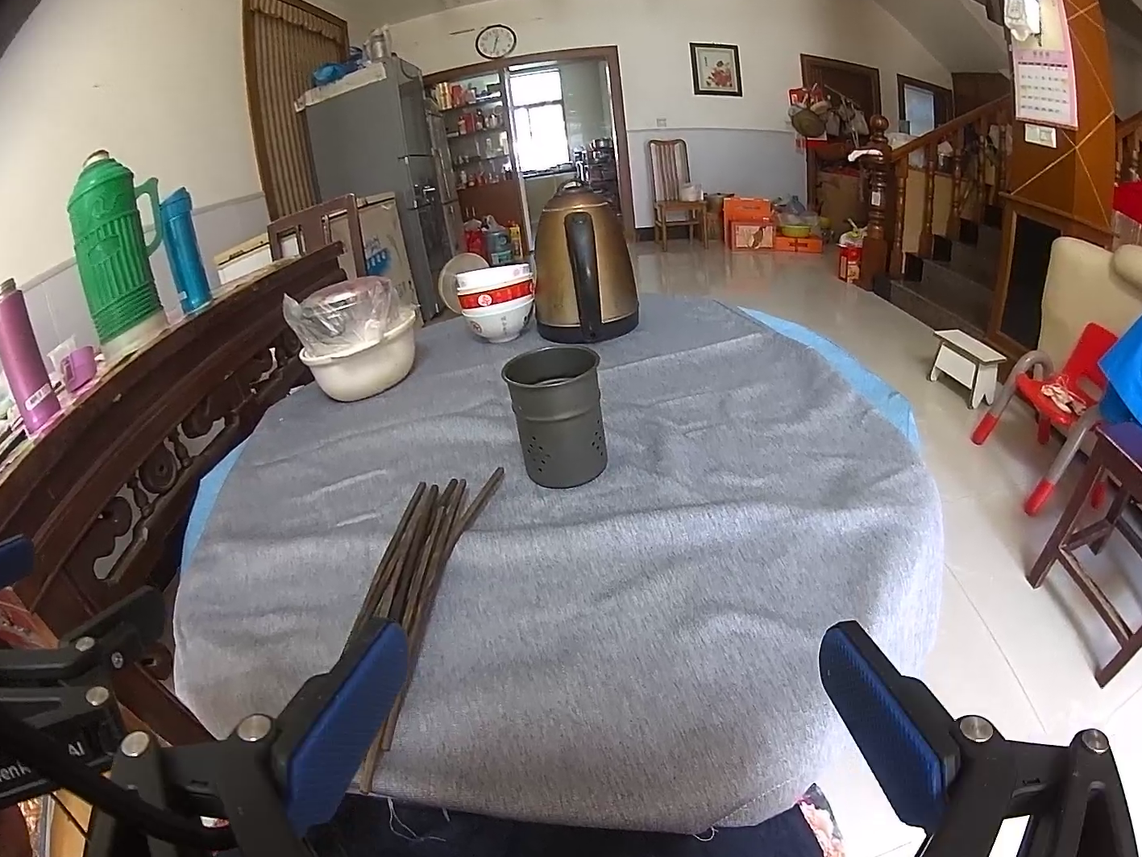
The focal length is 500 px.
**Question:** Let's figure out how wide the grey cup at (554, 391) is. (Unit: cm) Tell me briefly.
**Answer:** To grasp the grey cup at (554, 391), the gripper must open about 6.9 cm.

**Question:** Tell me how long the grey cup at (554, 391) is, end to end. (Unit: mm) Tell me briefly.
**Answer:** The span of the grey cup at (554, 391) along its longest direction is 126 mm.

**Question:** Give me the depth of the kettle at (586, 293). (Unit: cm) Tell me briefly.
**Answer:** Relative to the camera, the kettle at (586, 293) sits at a depth of 60.8 cm.

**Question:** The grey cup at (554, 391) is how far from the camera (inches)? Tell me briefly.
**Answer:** The grey cup at (554, 391) appears at a camera distance of 14.6 in.

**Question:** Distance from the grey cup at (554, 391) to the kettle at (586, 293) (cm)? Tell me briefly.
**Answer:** distance from the kettle at (586, 293) to the grey cup at (554, 391) is roughly 29.3 cm

